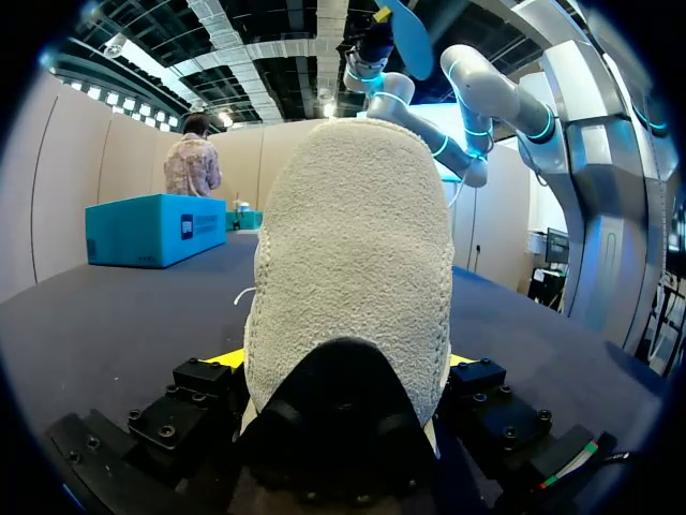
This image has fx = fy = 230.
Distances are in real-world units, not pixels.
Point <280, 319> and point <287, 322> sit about 0.3 centimeters from each other.
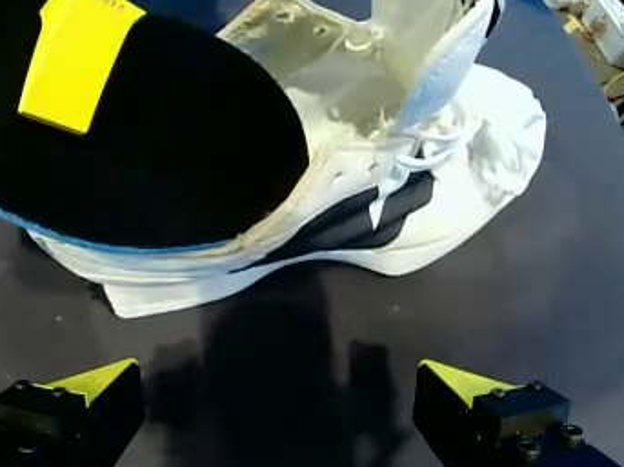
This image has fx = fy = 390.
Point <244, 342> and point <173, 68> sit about 14.5 centimeters from each other.
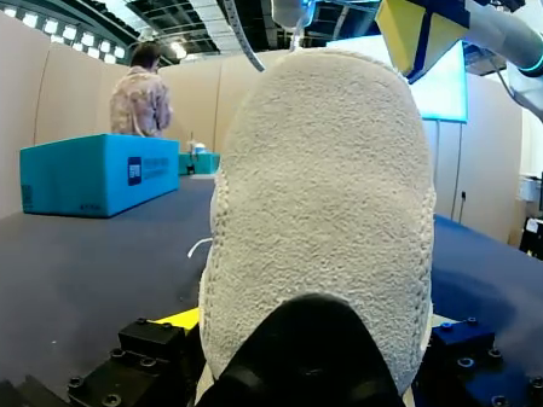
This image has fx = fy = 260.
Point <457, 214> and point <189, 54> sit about 539.9 centimeters from each other.
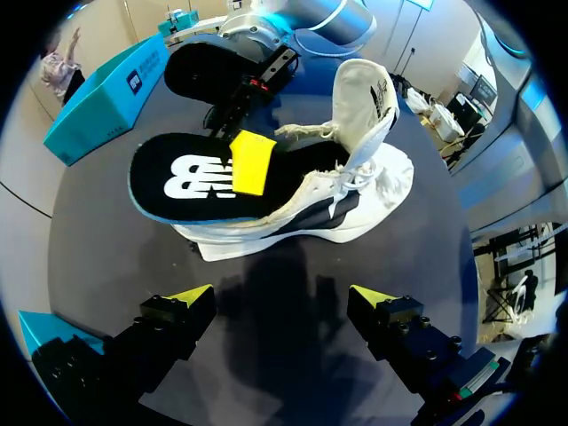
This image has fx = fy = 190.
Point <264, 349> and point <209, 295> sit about 13.1 centimeters from each other.
